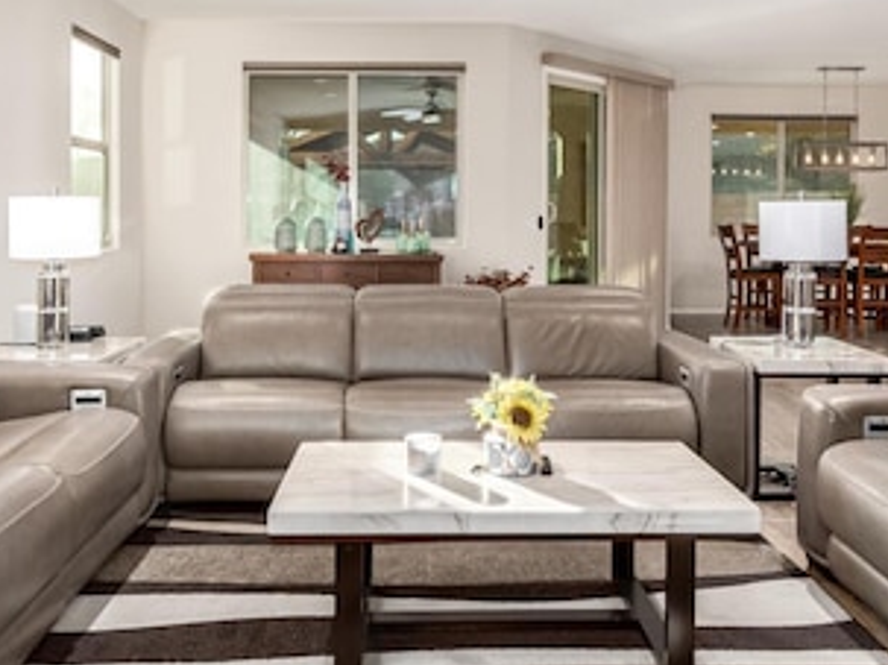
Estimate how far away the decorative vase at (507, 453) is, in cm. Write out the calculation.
Opposite edges: (481, 447), (541, 467)
Actual size ≈ 16.4 cm
Size in the image = √((541 - 481)² + (467 - 447)²) = 63 px
Focal length ≈ 950 px
Distance = focal length × actual size / size in the image = 950 × 16.4 / 63 = 247.3 cm
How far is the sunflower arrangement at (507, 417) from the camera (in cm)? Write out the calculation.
Opposite edges: (470, 401), (548, 430)
Actual size ≈ 21.3 cm
Size in the image = √((548 - 470)² + (430 - 401)²) = 83 px
Distance = focal length × actual size / size in the image = 950 × 21.3 / 83 = 243.8 cm
